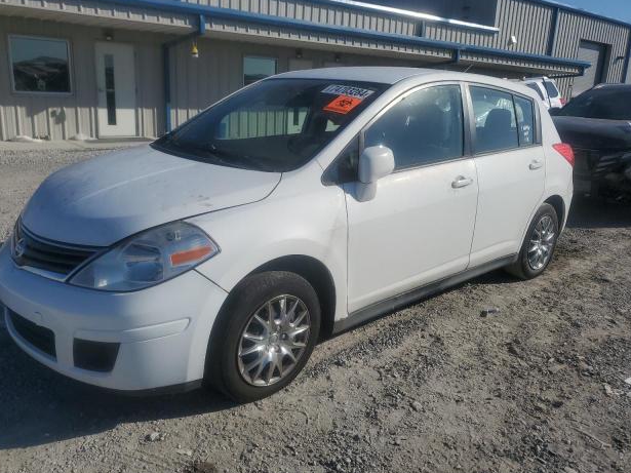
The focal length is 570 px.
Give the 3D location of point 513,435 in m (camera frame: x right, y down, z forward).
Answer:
(0.99, 1.00, 2.85)

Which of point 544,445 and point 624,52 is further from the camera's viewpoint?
point 624,52

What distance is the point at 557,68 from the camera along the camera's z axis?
76.1ft

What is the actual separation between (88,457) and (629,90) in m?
8.87

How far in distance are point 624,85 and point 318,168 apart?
7.64 metres

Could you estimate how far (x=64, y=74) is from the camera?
41.3 feet

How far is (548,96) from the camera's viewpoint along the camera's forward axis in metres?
15.6

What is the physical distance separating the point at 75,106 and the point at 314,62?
6866 millimetres

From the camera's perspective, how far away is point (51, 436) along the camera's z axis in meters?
2.69

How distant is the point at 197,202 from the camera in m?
2.78

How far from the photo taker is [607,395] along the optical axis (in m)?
3.28

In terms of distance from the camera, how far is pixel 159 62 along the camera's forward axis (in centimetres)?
1375

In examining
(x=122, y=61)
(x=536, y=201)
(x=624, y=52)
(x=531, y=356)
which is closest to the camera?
(x=531, y=356)

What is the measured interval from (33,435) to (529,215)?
3848 millimetres

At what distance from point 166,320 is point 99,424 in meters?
0.74

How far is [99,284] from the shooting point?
252cm

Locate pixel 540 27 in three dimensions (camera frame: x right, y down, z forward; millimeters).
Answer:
(10363, -9655, 26359)

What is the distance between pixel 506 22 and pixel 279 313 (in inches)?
994

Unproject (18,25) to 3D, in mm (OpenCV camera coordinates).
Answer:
(-6080, -4333, 11645)

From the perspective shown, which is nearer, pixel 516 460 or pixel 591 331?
pixel 516 460

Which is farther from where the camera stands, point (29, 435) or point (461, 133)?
point (461, 133)

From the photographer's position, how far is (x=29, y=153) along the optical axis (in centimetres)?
1064

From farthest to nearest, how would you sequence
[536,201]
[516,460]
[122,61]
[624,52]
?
[624,52] > [122,61] > [536,201] > [516,460]
